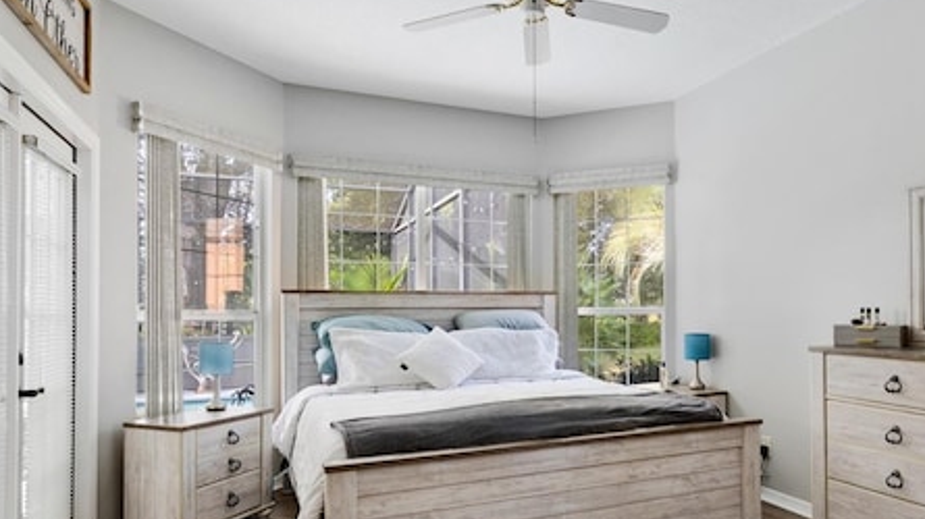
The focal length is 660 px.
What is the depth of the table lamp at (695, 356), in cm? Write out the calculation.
Edge pixels: (696, 332), (696, 390)
True size ≈ 37.9 cm
Size in the image = 390 − 332 = 58 px
Distance = focal length × true size ÷ size in the image = 660 × 37.9 ÷ 58 = 431.3 cm
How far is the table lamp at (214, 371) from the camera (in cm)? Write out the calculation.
Edge pixels: (215, 339), (215, 411)
True size ≈ 37.3 cm
Size in the image = 411 − 339 = 72 px
Distance = focal length × true size ÷ size in the image = 660 × 37.3 ÷ 72 = 341.9 cm
